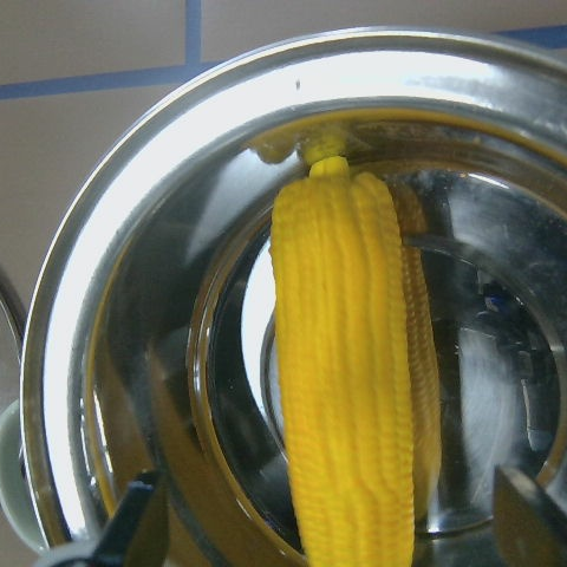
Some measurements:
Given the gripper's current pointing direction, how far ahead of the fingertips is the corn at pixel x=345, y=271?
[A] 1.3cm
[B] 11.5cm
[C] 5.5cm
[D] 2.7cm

D

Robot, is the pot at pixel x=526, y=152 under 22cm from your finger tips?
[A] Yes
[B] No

A

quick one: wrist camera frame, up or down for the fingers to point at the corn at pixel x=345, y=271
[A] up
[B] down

A

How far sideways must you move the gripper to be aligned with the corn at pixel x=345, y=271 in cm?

right 0.7cm

